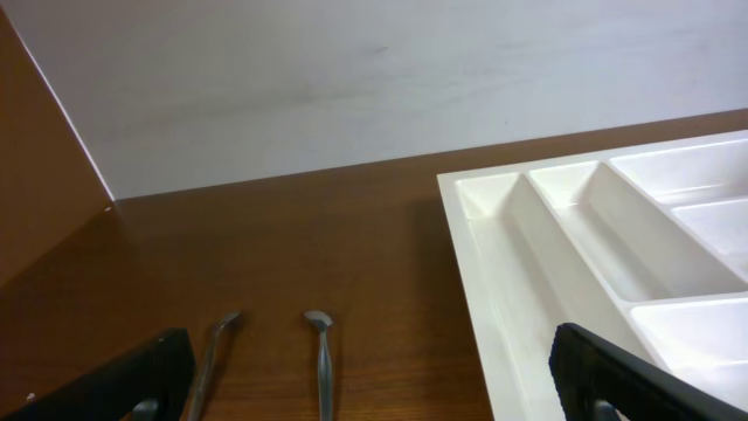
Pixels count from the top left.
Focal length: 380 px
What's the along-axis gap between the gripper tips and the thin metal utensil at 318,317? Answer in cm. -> 18.8 cm.
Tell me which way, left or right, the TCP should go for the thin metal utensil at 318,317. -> Left.
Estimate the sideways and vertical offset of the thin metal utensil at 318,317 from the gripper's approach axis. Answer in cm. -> 5.0 cm to the left, 15.8 cm down.
